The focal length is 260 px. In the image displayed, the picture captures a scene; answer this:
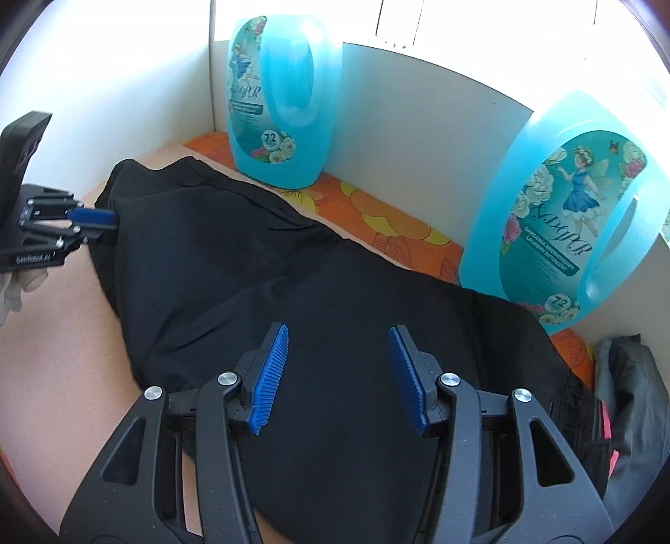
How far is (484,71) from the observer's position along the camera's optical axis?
137 mm

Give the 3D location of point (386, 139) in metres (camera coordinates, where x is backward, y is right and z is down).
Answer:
(-0.236, 0.052, -0.129)

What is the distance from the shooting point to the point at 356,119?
9.48 inches

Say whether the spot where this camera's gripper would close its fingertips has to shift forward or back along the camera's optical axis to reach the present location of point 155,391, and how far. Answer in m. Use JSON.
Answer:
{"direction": "back", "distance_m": 0.068}

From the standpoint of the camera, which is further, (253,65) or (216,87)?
(216,87)

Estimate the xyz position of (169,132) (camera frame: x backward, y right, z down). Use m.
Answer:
(-0.348, -0.299, -0.243)

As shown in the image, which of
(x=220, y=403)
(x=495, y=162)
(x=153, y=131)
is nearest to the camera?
(x=220, y=403)

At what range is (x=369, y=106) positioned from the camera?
0.222 m

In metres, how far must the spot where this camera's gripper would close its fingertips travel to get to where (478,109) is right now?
0.208

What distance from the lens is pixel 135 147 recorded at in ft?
1.002

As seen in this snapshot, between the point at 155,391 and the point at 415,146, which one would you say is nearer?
the point at 155,391

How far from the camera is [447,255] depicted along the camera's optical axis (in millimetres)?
316

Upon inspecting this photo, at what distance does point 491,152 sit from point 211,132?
490 mm

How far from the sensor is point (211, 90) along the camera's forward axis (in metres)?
0.347

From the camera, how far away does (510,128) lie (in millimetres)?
153

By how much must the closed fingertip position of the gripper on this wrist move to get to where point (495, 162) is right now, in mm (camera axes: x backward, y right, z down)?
(-51, 138, -128)

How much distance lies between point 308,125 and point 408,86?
0.349 feet

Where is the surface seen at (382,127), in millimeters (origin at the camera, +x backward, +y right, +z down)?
(-230, 48, -140)

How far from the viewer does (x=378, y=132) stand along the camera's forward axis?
0.774 feet

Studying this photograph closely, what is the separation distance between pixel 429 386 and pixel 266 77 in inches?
10.42

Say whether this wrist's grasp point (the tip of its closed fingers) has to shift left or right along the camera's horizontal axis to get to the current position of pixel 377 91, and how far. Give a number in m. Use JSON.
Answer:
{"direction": "right", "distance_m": 0.040}

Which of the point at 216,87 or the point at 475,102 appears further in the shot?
the point at 216,87

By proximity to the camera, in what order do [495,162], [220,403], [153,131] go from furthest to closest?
1. [153,131]
2. [495,162]
3. [220,403]

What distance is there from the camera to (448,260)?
31.3cm

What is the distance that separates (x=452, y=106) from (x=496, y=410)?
222 mm

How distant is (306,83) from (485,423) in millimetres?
263

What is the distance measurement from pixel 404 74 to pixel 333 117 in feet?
0.277
